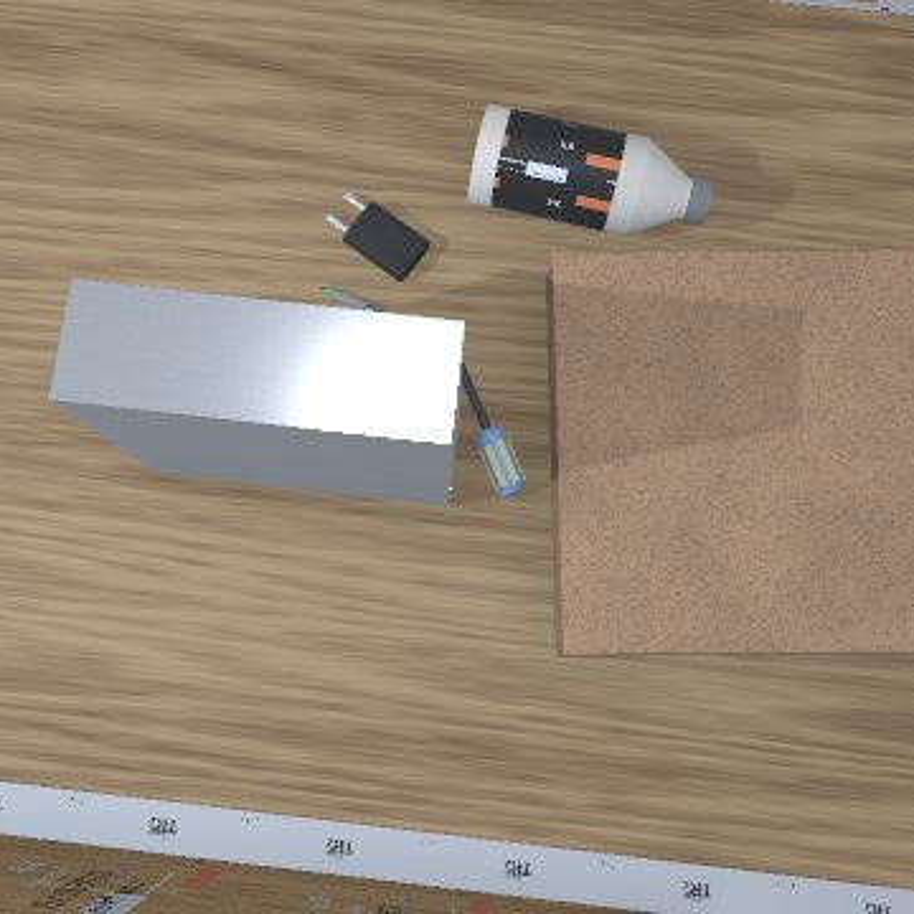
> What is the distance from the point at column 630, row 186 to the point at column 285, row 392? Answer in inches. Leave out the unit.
11.0
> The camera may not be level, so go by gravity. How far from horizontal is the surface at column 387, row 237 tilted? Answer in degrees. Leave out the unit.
1
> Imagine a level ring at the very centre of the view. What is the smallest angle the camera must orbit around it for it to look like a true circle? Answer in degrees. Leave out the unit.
12
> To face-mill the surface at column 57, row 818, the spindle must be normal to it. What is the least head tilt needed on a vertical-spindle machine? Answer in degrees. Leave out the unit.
0
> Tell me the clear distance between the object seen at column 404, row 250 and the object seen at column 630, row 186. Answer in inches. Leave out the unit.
1.4
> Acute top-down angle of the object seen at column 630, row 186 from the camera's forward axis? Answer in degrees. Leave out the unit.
80
